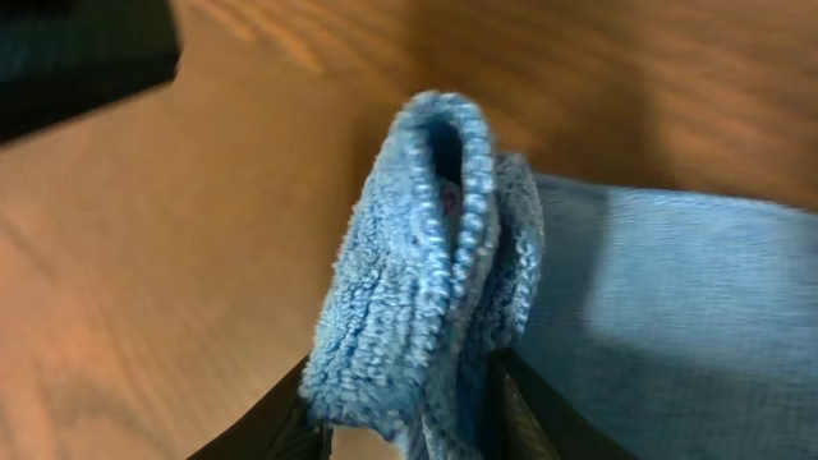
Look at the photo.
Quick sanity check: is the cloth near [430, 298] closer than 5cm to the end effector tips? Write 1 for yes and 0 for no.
1
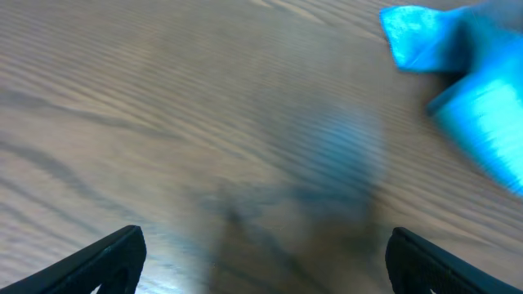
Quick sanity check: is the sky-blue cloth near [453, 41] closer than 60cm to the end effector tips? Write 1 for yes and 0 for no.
1
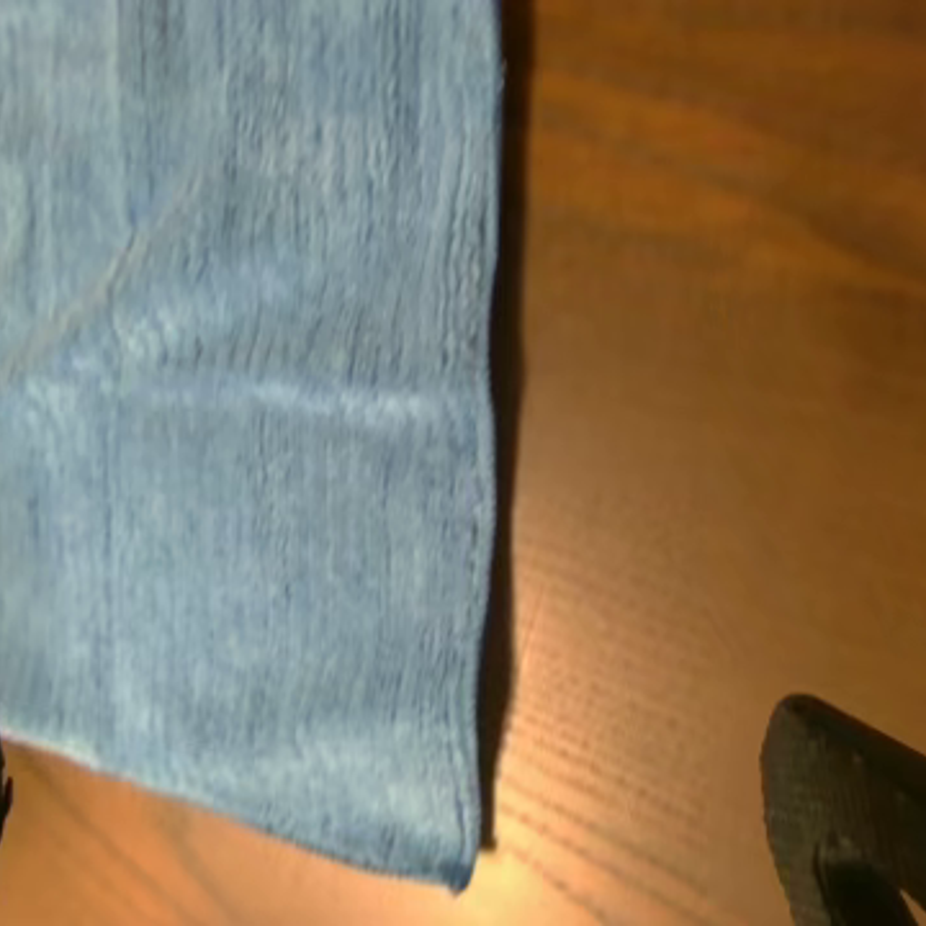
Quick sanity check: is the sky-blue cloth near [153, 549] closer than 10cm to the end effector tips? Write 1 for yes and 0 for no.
0
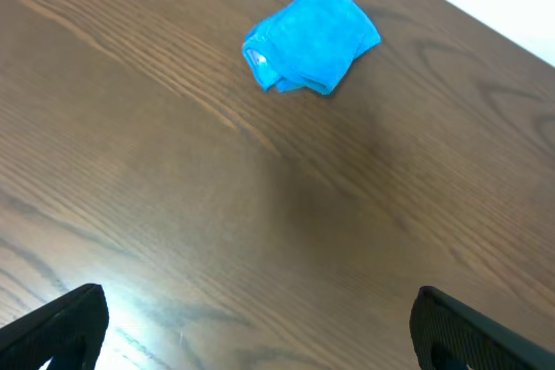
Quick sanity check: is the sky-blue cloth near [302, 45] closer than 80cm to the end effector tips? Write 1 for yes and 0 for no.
1
